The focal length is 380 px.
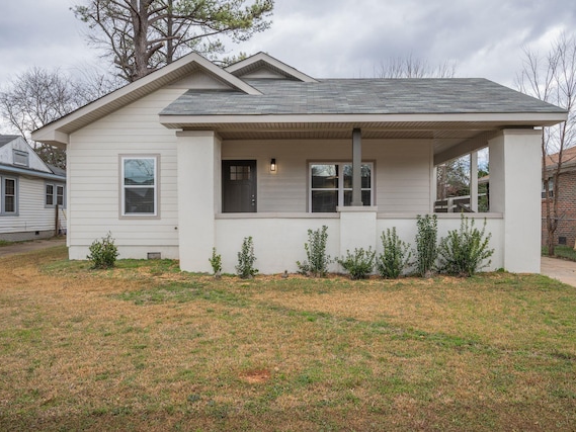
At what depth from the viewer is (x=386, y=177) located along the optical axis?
9850 mm

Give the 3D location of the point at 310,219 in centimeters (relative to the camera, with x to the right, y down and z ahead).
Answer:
(45, 6, 752)

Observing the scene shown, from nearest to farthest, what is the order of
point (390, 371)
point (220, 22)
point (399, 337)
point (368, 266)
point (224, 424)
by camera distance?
point (224, 424) → point (390, 371) → point (399, 337) → point (368, 266) → point (220, 22)

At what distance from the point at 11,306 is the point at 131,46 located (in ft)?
51.7

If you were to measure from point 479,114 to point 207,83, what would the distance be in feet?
20.6

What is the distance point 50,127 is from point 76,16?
31.8ft

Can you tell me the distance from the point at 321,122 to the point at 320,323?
4099 mm

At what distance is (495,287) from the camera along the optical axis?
6.15 m

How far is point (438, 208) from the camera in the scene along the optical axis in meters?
12.6

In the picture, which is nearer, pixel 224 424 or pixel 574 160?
pixel 224 424

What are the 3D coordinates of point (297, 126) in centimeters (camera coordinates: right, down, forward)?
(19, -176, 747)

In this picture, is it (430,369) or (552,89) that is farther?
(552,89)

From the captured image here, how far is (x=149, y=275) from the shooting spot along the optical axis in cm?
747

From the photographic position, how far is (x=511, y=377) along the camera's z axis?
2.94 metres

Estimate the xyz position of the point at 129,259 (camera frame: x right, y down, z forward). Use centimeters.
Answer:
(-385, 106, 930)

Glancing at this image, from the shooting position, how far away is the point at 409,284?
6552 mm

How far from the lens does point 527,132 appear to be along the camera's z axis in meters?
7.13

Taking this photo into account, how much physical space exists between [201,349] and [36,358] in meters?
1.45

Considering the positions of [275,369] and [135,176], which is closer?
[275,369]

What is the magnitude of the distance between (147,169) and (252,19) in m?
9.44

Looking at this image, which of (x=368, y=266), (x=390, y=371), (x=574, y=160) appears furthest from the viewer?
(x=574, y=160)

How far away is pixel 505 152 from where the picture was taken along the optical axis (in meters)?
7.21

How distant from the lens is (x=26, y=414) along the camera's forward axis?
254 centimetres
